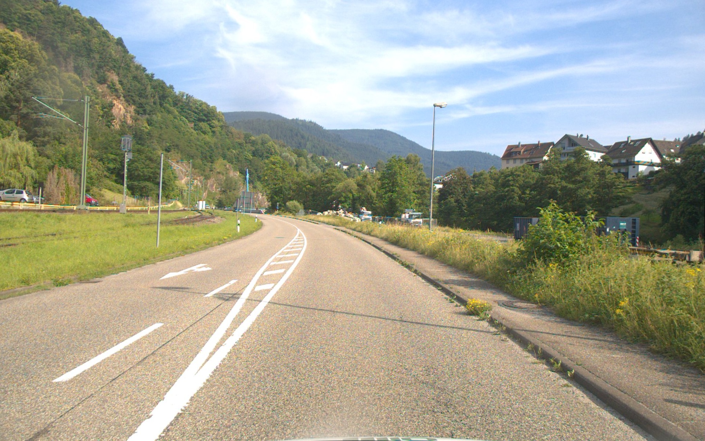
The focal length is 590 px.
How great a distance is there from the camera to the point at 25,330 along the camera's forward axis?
25.8 feet

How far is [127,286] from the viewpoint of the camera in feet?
42.8

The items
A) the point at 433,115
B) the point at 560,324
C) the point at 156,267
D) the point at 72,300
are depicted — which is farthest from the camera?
the point at 433,115

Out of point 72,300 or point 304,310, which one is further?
point 72,300

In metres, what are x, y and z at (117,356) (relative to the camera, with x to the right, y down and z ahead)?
(-2.64, 1.46, 6.49)

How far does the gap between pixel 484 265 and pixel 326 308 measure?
6.67m

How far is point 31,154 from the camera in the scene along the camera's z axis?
79.6 meters

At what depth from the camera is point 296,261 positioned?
20960 millimetres

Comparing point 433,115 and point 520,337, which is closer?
point 520,337

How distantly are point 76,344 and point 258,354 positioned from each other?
7.61 feet

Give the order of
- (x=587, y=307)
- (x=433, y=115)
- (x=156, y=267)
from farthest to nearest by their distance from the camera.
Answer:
1. (x=433, y=115)
2. (x=156, y=267)
3. (x=587, y=307)

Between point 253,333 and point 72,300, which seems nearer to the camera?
point 253,333

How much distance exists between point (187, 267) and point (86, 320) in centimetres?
939

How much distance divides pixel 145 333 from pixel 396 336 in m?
3.32

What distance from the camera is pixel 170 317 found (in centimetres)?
897

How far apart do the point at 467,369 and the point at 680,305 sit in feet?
9.92

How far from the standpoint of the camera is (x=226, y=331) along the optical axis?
7.99 meters

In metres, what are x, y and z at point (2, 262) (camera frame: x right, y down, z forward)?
(-9.25, 1.12, 15.42)

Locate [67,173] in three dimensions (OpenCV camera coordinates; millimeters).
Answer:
(-33055, -4712, 67403)

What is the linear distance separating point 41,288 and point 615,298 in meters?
10.9

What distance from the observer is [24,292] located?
11.4 m

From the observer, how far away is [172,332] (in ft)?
25.5

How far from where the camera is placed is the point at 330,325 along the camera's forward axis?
28.1 feet
